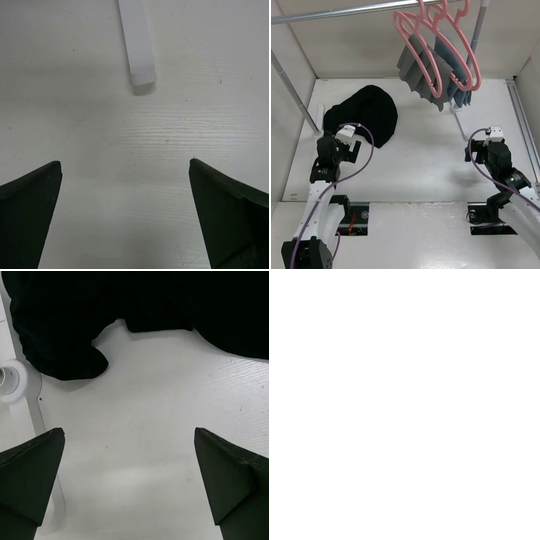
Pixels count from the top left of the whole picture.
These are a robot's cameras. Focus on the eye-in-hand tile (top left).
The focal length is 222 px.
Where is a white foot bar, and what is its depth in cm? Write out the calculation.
Pixel: (137, 50)
Opposite edges: (125, 48), (150, 44)
Span in pixels = √((150 - 125)² + (48 - 44)²) = 25 px
True span ≈ 3.1 cm
Depth = focal length · true span / span in pixels = 222 · 3.1 / 25 = 27.5 cm
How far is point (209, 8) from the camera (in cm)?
29.2
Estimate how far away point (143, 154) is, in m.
0.26
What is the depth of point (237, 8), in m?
0.29
